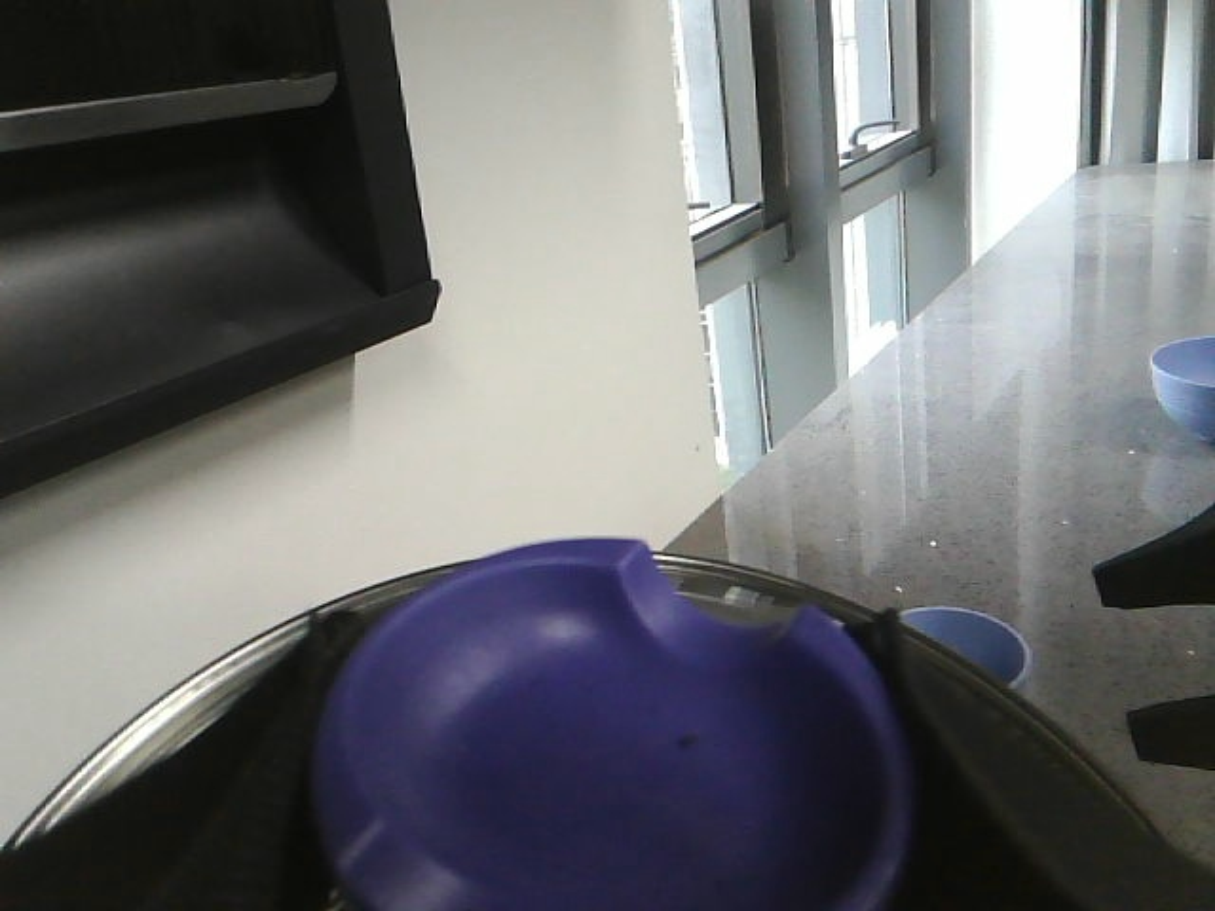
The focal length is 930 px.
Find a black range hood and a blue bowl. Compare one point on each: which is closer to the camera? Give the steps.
Black range hood: at (213, 236), depth ≈ 43.7 cm
Blue bowl: at (551, 739), depth ≈ 8.7 cm
Depths: 8.7 < 43.7
Answer: blue bowl
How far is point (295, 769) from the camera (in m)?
0.078
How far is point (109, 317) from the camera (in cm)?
38.9
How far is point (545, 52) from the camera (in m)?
0.640
